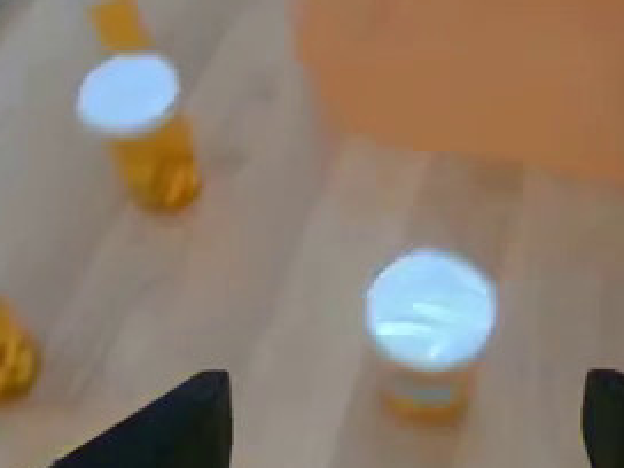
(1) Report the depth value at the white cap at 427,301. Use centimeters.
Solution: 25.8 centimeters
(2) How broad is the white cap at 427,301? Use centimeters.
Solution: 4.3 centimeters
